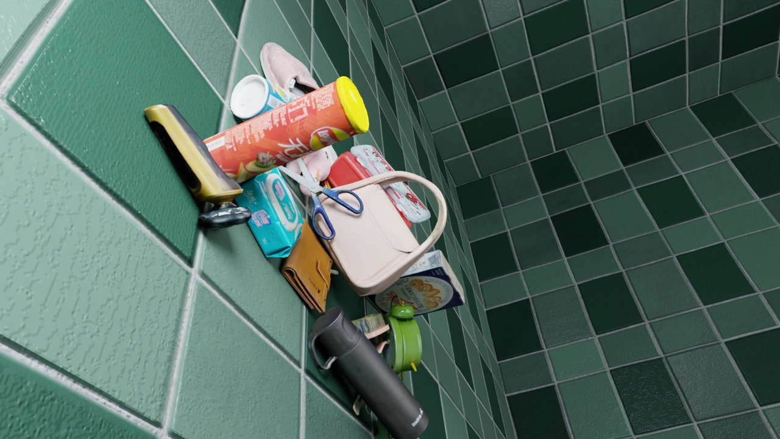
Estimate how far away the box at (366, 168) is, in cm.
110.2
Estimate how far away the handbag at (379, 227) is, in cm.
100.3
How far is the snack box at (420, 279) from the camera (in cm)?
118.8
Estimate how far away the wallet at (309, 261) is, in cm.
90.0
